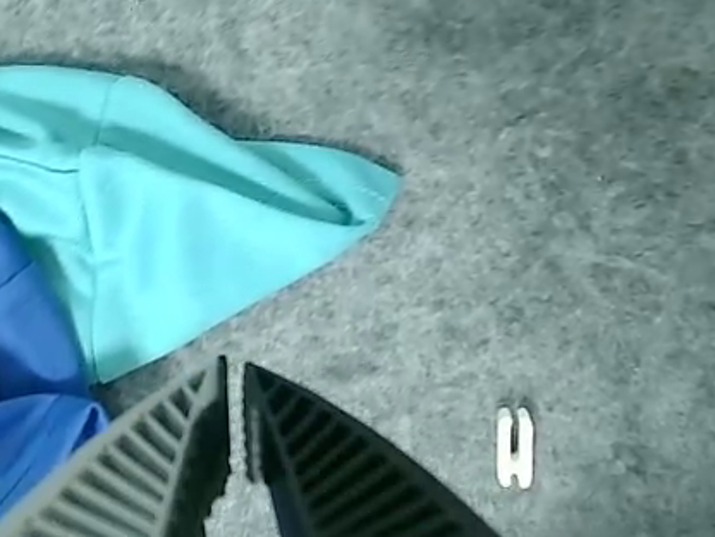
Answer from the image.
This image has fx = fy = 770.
In this picture, how far from the camera is pixel (657, 393)? Reply in plain English.
Looking through the camera, pixel (657, 393) is about 23.3 cm away.
Give the 3D distance separating pixel (700, 67) and pixel (9, 100). Reply in plain English.
Measured in 3D, the distance from pixel (700, 67) to pixel (9, 100) is 18.8 cm.
Where along the depth axis is pixel (9, 100), counting from the camera? Reply in plain English.
Pixel (9, 100) appears at a camera distance of 20.7 cm.
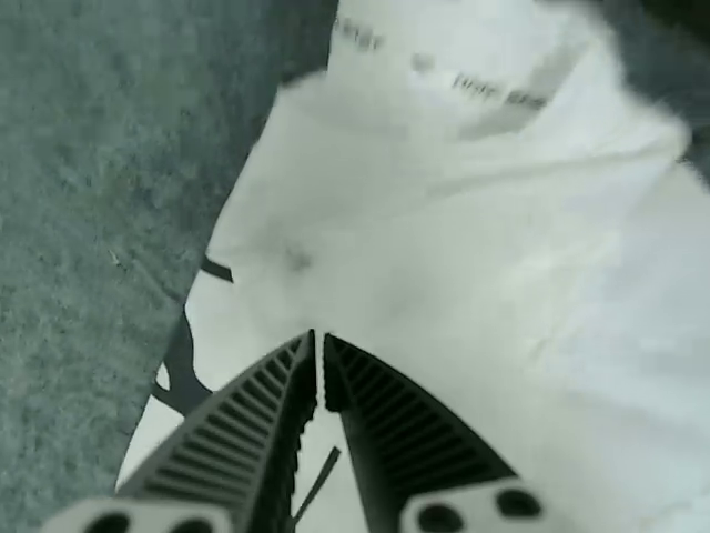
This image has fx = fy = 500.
In this picture, how far from the camera is pixel (525, 492)? Reply in plain English.
Looking through the camera, pixel (525, 492) is about 7.3 cm away.
Give the 3D distance separating pixel (237, 504) and pixel (287, 420). Reply in plain English.
Measured in 3D, the distance from pixel (237, 504) to pixel (287, 420) is 2.5 cm.
Where along the depth axis is pixel (237, 504), counting from the camera? Reply in plain English.
Pixel (237, 504) appears at a camera distance of 7.6 cm.
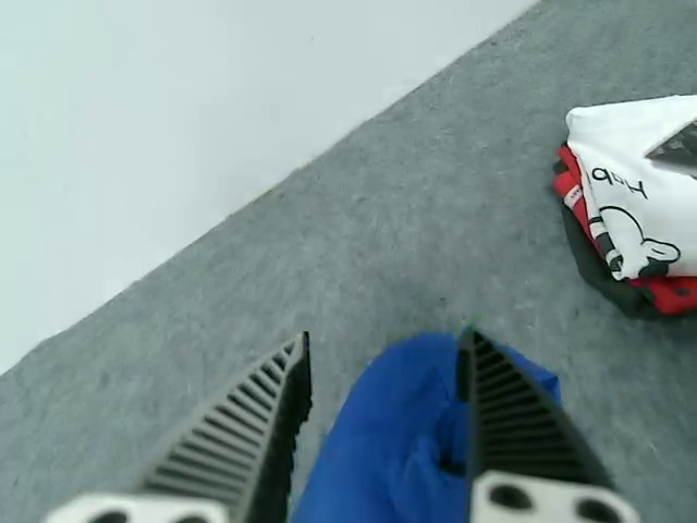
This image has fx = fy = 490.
In this picture, how far from the camera is pixel (653, 263)? Reply in plain English.
Looking through the camera, pixel (653, 263) is about 35.3 cm away.
Give the 3D distance separating pixel (604, 353) and pixel (577, 257). Reply in plain English.
Measured in 3D, the distance from pixel (604, 353) to pixel (577, 257) is 8.8 cm.
Where along the depth axis is pixel (16, 406), counting from the camera? Reply in plain English.
Pixel (16, 406) appears at a camera distance of 46.9 cm.
